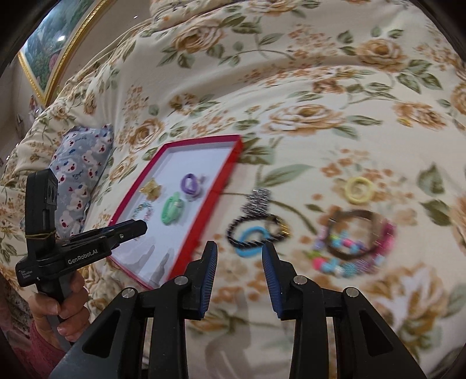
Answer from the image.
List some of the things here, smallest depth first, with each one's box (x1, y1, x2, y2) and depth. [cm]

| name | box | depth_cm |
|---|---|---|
| colorful beaded bracelet | [311, 210, 395, 278] | 13.7 |
| brown bracelet | [323, 209, 385, 261] | 14.8 |
| yellow ring | [345, 177, 374, 204] | 19.1 |
| blue rubber bracelet | [235, 226, 270, 258] | 19.1 |
| black braided bracelet | [226, 214, 290, 250] | 19.1 |
| red-rimmed white tray | [109, 135, 242, 288] | 24.4 |
| purple watch | [180, 173, 204, 199] | 30.1 |
| gold hair clip | [140, 178, 162, 201] | 32.6 |
| colorful beaded bracelet | [130, 201, 153, 240] | 32.7 |

